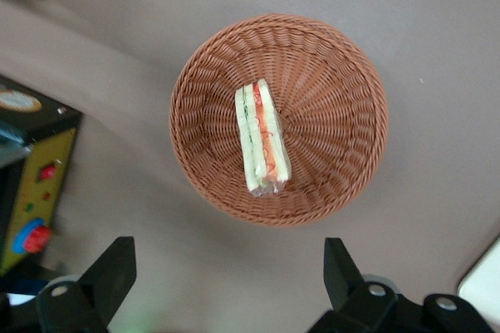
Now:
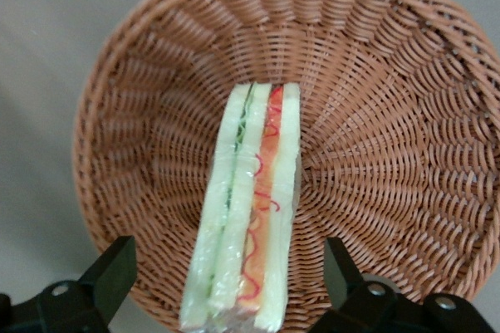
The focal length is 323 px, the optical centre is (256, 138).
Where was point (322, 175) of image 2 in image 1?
[296, 117]
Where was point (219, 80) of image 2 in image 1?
[227, 91]
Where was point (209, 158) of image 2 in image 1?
[237, 131]
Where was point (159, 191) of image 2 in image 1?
[219, 159]
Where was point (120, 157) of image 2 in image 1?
[195, 147]
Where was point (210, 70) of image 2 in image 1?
[221, 88]
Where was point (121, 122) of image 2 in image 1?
[189, 130]
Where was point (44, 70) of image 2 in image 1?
[140, 121]
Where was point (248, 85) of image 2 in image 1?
[241, 88]
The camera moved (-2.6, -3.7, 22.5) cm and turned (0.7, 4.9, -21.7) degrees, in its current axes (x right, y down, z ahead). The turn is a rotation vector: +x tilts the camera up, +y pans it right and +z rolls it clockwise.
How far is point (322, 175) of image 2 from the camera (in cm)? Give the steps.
In image 1: (296, 117)
Lens distortion: small
Corrected for the turn = (296, 117) rotated by (-0.7, -4.9, 21.7) degrees = (273, 132)
Shift in x = 273 - 322 = -49 px
Pixels from centre = 273 - 256 = 17 px
Depth = (focal length * move right - pixels from centre * move ahead) / shift = (323 * (-2.6) - 17 * 22.5) / (-49) = (-839.8 - 382.5) / (-49) = -1222.3 / (-49) = 24.9 cm
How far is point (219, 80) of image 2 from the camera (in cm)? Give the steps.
In image 1: (227, 91)
Lens distortion: small
Corrected for the turn = (227, 91) rotated by (-0.7, -4.9, 21.7) degrees = (219, 82)
Shift in y = 82 - 80 = 2 px, too small to triangulate
Estimated depth ≈ 24.2 cm
